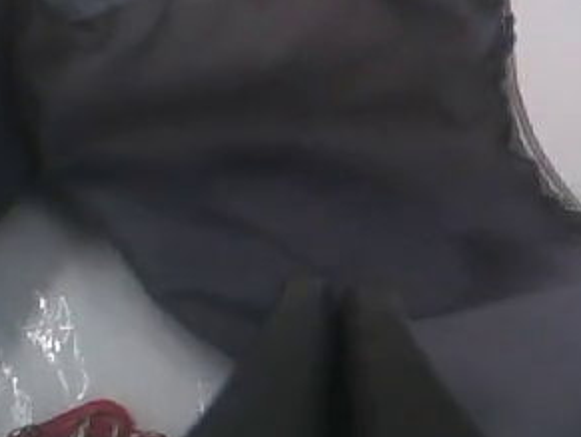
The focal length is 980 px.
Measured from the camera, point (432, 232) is 404 mm away.
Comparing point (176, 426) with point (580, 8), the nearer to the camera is point (176, 426).
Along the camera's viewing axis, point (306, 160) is 415 mm out.
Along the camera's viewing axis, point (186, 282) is 389 mm out.
